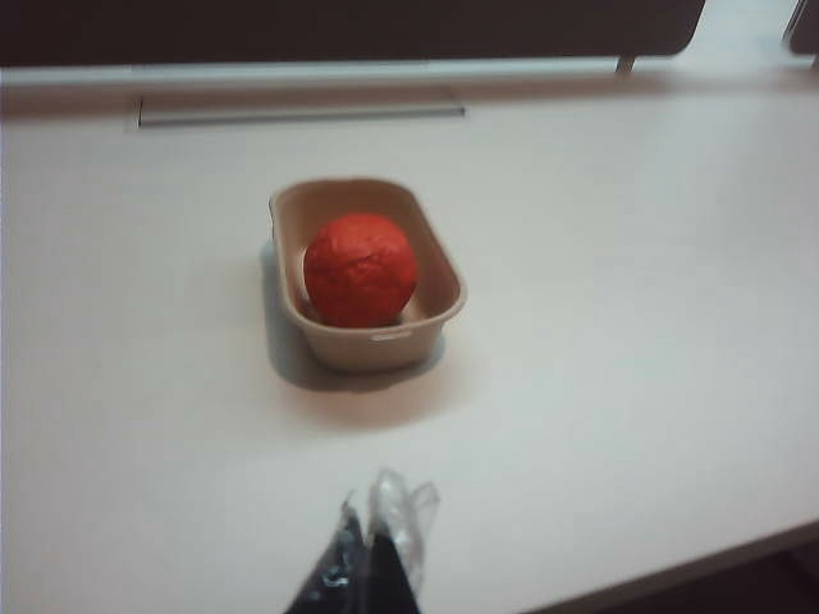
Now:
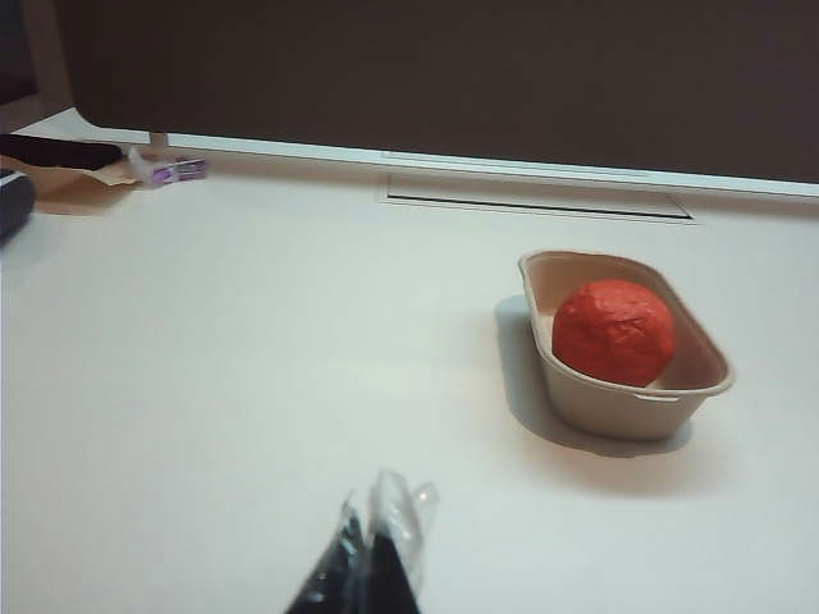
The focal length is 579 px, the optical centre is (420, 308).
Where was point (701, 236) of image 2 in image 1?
[471, 132]
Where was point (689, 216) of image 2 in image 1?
[463, 110]
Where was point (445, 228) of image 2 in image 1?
[204, 159]
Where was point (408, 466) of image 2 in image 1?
[158, 455]
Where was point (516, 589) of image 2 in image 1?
[268, 555]
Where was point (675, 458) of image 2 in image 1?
[427, 380]
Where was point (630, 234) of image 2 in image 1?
[402, 139]
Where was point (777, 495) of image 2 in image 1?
[513, 394]
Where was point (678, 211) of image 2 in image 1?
[453, 105]
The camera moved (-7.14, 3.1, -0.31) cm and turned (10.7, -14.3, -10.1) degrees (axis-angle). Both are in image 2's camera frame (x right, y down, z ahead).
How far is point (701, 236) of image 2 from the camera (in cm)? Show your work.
Match in image 1: (471, 132)
Lens distortion: small
Without the rotation = (471, 132) rotated by (-10.7, 14.3, 10.1) degrees = (640, 263)
Shift in x = 640 - 701 = -61 px
Pixels from centre = 640 - 420 = 220 px
Depth = (focal length × move right - pixels from centre × move ahead) / shift = (579 × (-7.14) - 220 × (-0.31)) / (-61) = (-4134.06 - (-68.2)) / (-61) = -4065.86 / (-61) = 66.7 cm
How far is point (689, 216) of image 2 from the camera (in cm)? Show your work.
Match in image 1: (463, 110)
Lens distortion: small
Without the rotation = (463, 110) rotated by (-10.7, 14.3, 10.1) degrees = (634, 240)
Shift in x = 634 - 689 = -55 px
Pixels from centre = 634 - 420 = 214 px
Depth = (focal length × move right - pixels from centre × move ahead) / shift = (579 × (-7.14) - 214 × (-0.31)) / (-55) = (-4134.06 - (-66.34)) / (-55) = -4067.72 / (-55) = 74.0 cm
